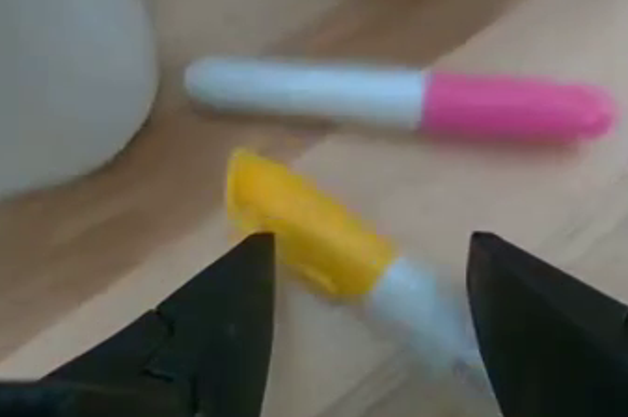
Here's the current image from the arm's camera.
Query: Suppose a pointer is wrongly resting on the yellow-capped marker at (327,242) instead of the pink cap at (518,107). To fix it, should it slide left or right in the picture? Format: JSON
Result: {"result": "right"}
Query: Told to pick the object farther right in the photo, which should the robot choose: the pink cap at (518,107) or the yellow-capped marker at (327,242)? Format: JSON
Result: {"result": "the pink cap"}
